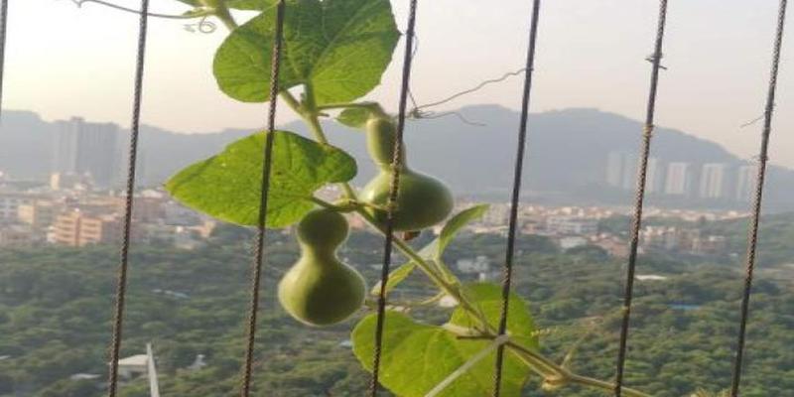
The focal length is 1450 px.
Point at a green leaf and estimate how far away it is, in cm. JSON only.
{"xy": [243, 179], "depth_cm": 123.4}
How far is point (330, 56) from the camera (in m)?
1.24
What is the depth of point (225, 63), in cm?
122.7
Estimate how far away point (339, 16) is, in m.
1.23
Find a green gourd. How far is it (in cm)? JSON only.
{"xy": [322, 274], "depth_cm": 121.7}
